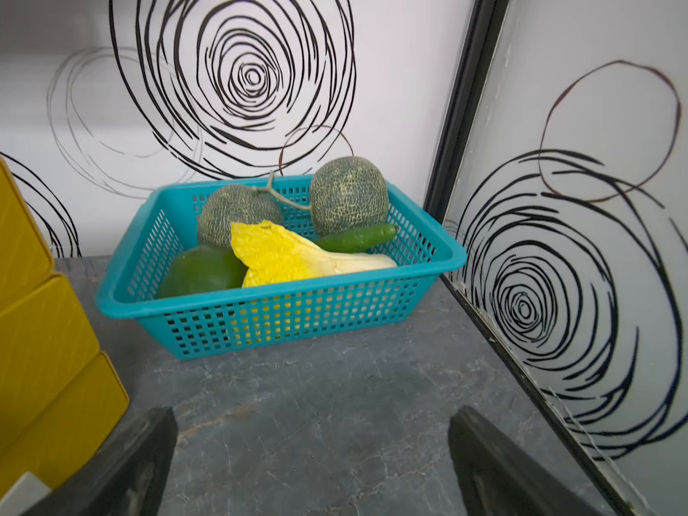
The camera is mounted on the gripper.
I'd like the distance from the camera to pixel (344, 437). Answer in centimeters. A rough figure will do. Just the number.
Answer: 26
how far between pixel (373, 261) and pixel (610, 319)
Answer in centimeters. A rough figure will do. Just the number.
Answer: 22
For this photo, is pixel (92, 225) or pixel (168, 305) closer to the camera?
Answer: pixel (168, 305)
